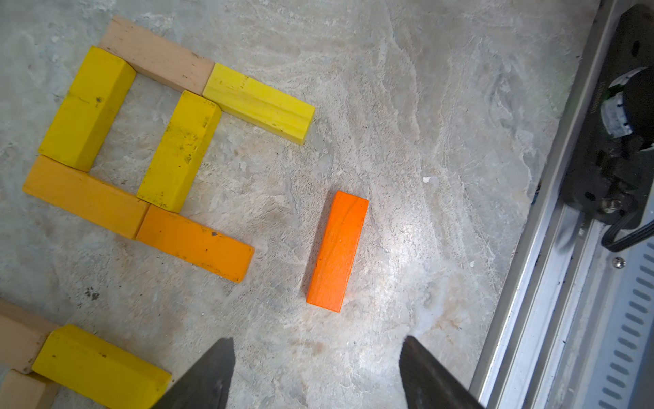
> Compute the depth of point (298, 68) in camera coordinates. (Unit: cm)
20.5
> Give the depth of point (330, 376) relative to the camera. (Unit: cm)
19.0
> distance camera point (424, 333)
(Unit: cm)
19.9
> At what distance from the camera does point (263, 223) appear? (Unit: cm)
19.4
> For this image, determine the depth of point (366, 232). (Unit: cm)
20.1
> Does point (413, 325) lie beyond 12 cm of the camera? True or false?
True.
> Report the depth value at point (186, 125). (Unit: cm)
18.4
